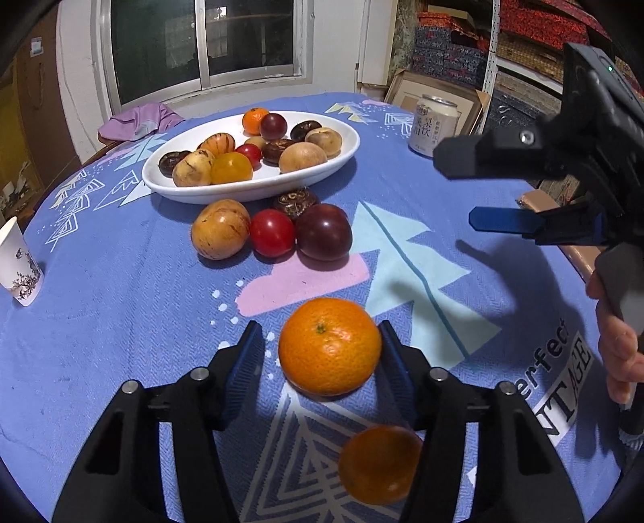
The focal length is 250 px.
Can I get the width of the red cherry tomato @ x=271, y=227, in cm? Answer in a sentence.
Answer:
The estimated width of the red cherry tomato @ x=271, y=227 is 3.0 cm.
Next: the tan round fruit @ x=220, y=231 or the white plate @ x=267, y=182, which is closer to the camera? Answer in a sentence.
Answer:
Of the two, the tan round fruit @ x=220, y=231 and the white plate @ x=267, y=182, the one nearest the camera is the tan round fruit.
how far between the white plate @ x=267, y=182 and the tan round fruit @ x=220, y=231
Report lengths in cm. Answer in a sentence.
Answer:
The distance separating the white plate @ x=267, y=182 and the tan round fruit @ x=220, y=231 is roughly 5.4 cm.
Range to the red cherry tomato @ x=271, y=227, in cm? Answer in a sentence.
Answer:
The red cherry tomato @ x=271, y=227 lies at roughly 15.9 cm from the camera.
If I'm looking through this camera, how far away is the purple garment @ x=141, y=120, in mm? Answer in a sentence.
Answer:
Measured from the camera, the purple garment @ x=141, y=120 is 688 mm away.
